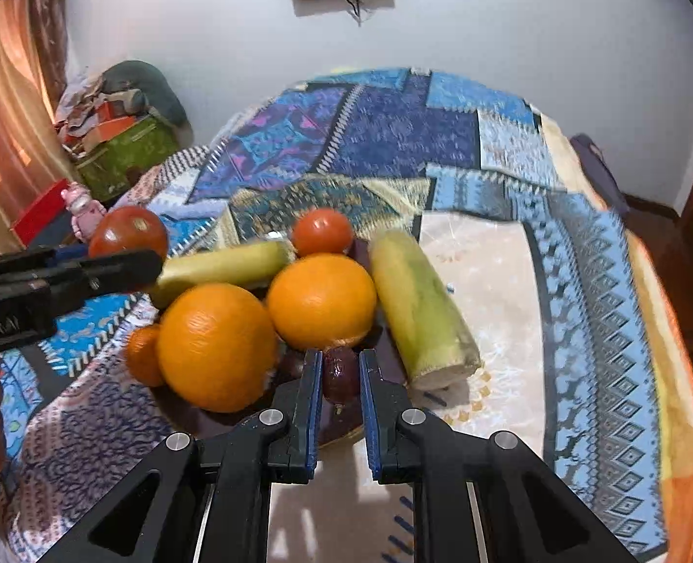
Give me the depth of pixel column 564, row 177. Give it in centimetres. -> 32.9
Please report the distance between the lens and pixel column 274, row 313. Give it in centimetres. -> 16.7
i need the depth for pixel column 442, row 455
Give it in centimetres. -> 6.1
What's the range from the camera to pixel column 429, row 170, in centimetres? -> 34.0
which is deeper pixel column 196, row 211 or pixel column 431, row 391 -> pixel column 196, row 211
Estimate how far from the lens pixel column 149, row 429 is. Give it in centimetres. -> 14.6
